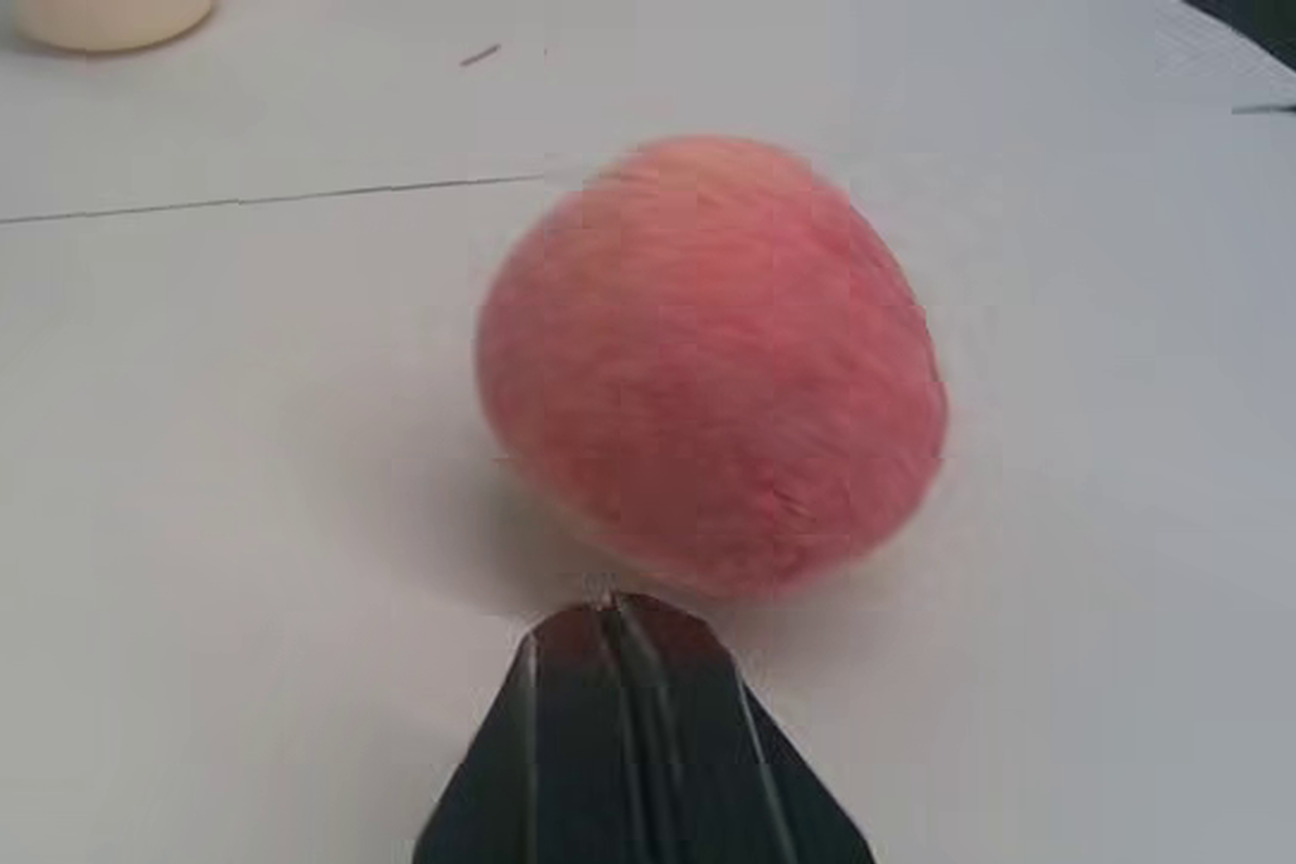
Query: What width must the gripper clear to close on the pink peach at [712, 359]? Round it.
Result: 6cm
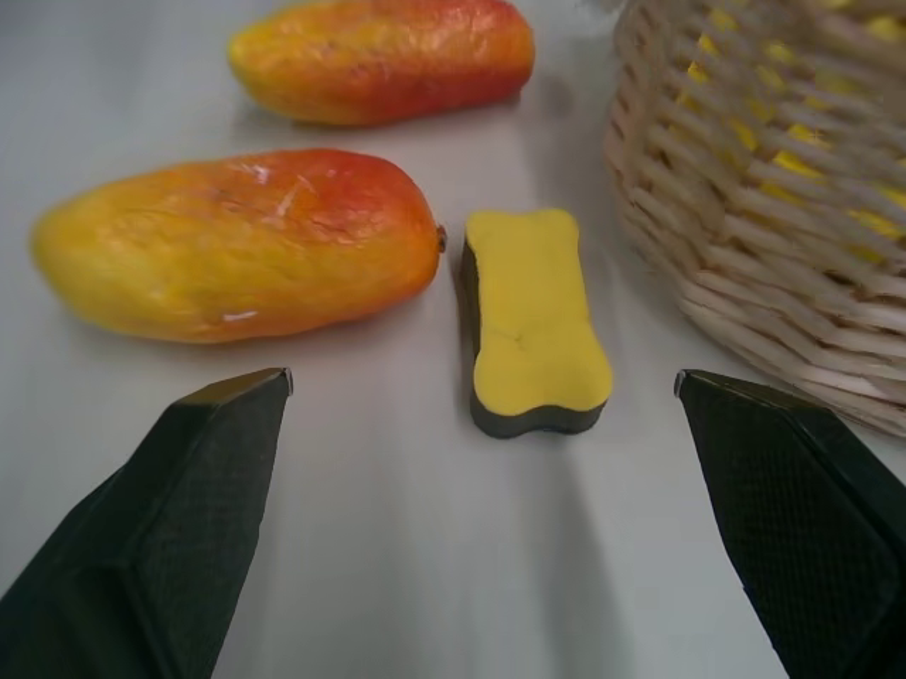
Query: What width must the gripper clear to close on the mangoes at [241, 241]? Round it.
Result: 5cm
